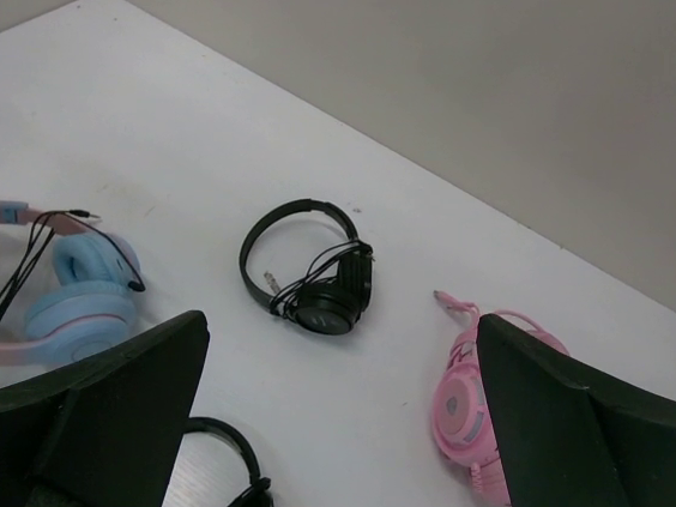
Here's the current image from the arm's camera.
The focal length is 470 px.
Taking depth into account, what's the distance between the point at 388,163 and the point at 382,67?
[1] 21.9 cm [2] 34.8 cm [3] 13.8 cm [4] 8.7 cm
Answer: [3]
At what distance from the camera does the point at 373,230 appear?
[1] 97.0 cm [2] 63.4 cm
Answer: [2]
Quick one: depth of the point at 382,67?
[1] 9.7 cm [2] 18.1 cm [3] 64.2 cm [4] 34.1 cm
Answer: [3]
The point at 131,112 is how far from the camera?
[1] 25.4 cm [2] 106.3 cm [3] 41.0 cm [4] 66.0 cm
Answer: [4]
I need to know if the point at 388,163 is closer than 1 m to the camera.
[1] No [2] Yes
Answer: [2]
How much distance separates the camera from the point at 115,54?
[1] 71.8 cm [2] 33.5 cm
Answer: [1]
